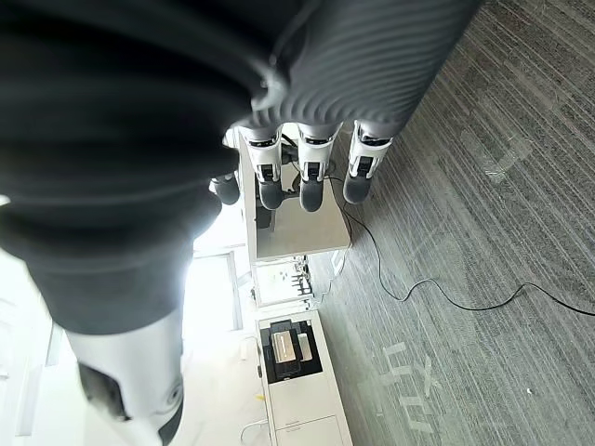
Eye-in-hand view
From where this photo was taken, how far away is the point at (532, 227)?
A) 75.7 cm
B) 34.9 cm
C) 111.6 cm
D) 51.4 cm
A
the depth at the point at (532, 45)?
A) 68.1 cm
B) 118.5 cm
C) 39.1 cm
A
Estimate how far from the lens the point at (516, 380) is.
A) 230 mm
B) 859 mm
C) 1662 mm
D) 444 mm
B
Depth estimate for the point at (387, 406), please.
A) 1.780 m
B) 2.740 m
A
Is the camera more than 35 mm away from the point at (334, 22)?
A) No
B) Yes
B
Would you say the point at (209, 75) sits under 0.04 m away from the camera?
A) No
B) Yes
A
